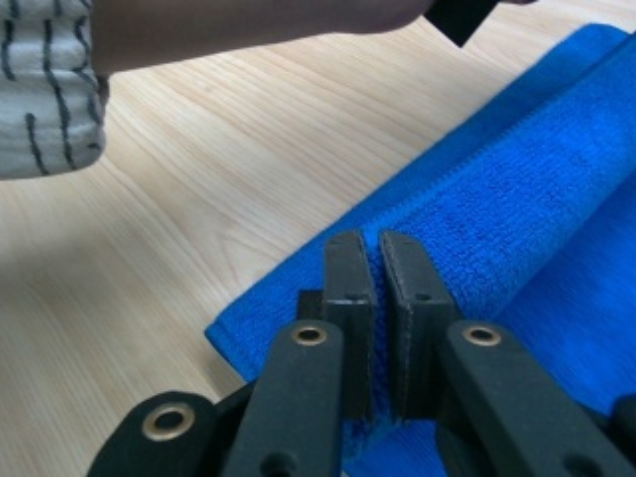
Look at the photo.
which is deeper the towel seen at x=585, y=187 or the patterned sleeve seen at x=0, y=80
the towel
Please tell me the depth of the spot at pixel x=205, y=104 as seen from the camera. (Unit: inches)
11.1 in
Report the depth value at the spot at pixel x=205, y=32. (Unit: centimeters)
14.9 cm
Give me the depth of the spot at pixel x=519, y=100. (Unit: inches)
9.9 in
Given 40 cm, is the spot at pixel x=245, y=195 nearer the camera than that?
yes
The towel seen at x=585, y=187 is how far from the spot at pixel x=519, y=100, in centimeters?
13.2 cm
